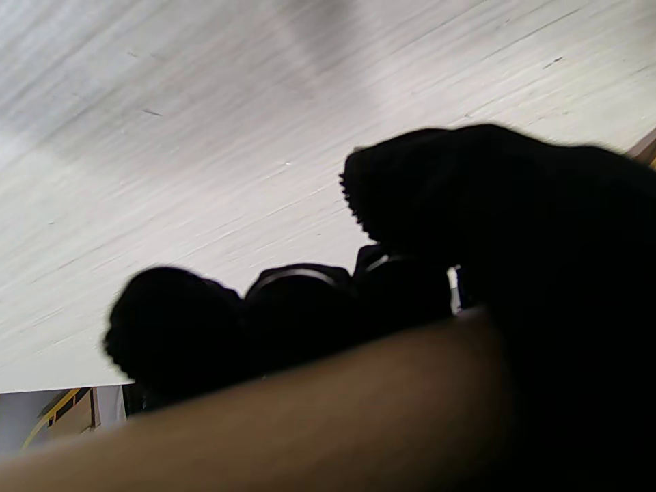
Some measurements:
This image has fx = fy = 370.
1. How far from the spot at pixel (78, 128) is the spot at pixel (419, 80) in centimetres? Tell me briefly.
Best guess: 13.0 cm.
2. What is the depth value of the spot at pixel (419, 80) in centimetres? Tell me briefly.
Roughly 15.2 cm.
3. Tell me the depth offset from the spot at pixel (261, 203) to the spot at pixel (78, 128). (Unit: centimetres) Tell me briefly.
-8.1 cm, approximately.
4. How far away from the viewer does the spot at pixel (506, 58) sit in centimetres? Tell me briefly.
It's 15.0 cm away.
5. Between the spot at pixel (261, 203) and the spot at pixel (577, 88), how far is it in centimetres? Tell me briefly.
16.9 cm
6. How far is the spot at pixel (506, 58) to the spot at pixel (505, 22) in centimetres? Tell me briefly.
Close to 2.0 cm.
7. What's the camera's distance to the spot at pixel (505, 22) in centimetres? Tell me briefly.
13.3 cm, roughly.
